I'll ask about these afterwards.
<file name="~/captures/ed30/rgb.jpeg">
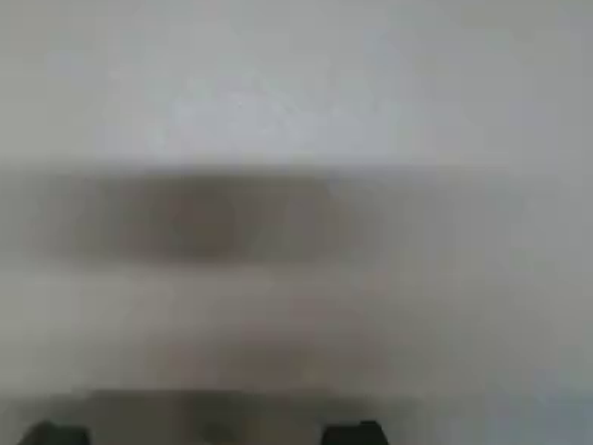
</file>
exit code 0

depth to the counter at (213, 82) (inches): 7.1
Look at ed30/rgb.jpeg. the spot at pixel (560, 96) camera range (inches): 7.5
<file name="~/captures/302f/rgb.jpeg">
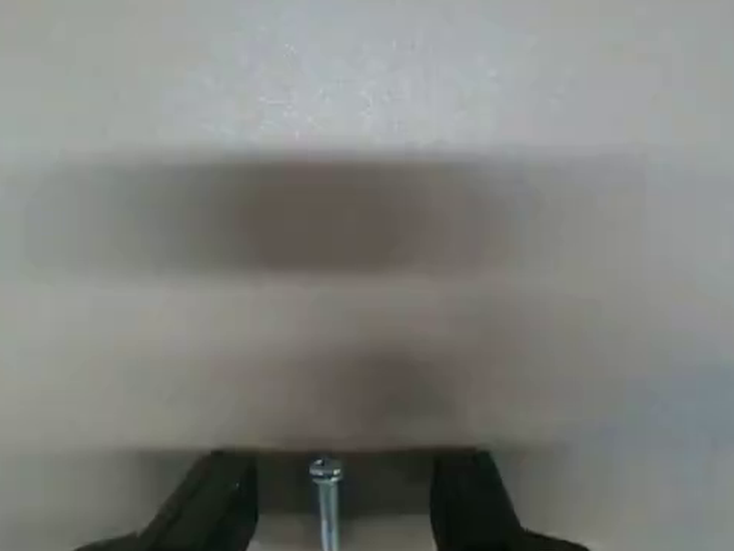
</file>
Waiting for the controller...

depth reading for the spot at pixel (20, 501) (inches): 6.5
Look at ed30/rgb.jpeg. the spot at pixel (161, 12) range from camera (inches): 7.0
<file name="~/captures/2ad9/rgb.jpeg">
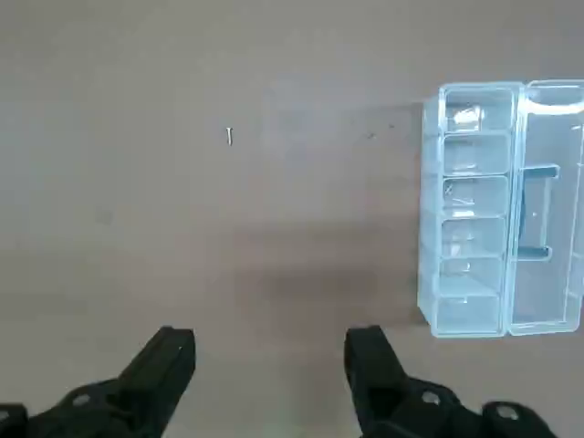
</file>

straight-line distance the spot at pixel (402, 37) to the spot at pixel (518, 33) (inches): 6.9
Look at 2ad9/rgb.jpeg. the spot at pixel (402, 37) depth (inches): 21.2
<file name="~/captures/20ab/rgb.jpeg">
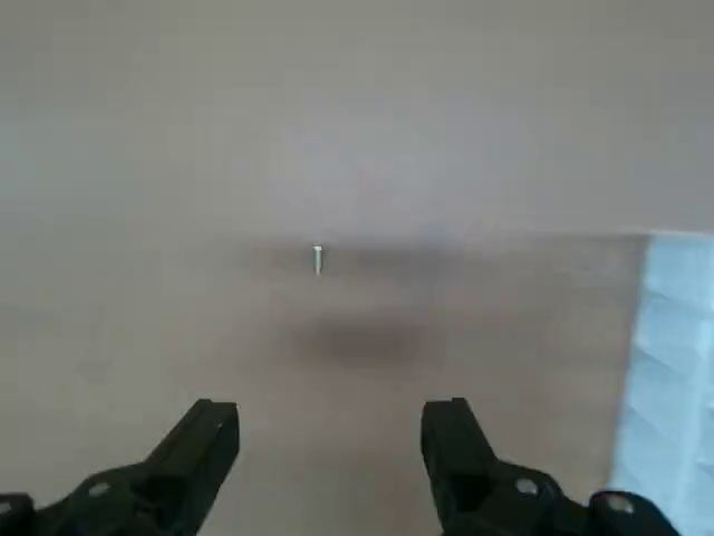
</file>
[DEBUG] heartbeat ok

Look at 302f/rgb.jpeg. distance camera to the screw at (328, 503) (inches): 6.3
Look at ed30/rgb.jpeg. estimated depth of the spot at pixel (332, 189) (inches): 7.3
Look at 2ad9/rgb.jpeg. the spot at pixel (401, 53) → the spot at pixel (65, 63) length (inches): 21.0
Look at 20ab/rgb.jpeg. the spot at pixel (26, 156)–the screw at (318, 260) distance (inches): 11.7
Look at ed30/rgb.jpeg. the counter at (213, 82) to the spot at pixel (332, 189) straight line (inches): 1.9
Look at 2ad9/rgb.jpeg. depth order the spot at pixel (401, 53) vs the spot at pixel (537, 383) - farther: spot at pixel (537, 383)
